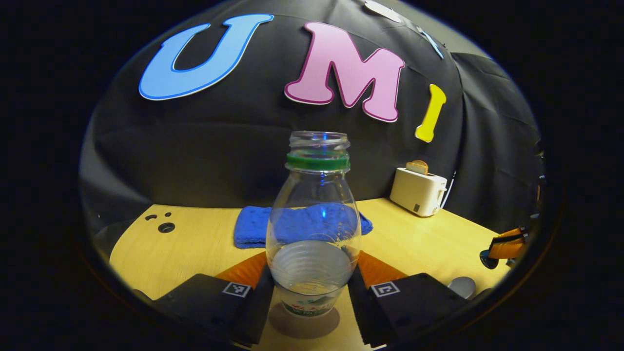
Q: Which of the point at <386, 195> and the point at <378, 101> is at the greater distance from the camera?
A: The point at <386, 195>.
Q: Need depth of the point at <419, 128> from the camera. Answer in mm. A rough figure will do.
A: Roughly 420 mm.
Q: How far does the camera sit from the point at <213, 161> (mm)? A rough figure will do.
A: Roughly 291 mm.
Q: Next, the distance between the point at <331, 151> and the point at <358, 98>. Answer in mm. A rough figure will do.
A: Roughly 347 mm.
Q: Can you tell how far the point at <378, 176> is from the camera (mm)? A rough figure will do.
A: Roughly 485 mm.
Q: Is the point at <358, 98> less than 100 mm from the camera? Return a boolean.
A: False
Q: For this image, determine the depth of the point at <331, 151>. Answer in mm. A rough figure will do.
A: Roughly 76 mm.
